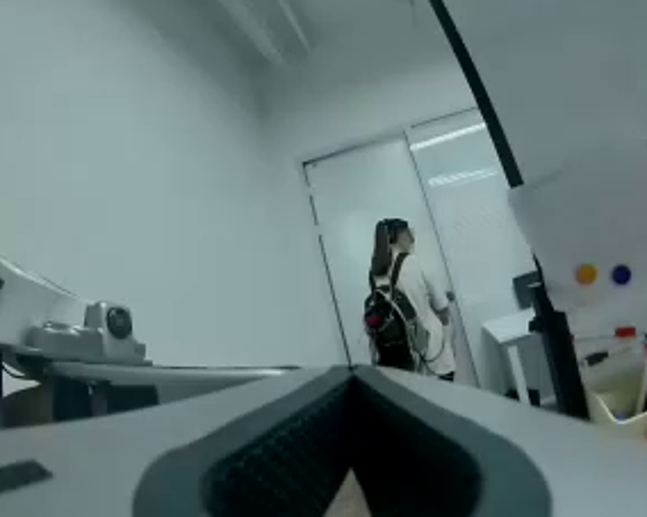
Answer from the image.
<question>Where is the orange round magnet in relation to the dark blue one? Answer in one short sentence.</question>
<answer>The orange magnet is to the left of the dark blue one.</answer>
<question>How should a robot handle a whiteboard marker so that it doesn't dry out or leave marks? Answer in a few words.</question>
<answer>Keep it capped and grip the barrel gently.</answer>
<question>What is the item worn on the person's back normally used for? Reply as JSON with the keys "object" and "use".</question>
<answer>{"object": "backpack", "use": "carrying things on the back"}</answer>
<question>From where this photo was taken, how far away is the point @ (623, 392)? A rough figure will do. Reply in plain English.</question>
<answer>Somewhere near 38 cm.</answer>
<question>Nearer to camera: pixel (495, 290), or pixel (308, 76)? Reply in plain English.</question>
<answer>Pixel (495, 290) is closer to the camera.</answer>
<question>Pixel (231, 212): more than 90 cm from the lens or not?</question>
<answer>Yes.</answer>
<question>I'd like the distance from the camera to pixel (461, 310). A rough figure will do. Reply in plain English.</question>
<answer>Estimated at 253 cm.</answer>
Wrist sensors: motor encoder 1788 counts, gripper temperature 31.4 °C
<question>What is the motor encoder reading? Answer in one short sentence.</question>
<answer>The motor encoder reads 1788 counts.</answer>
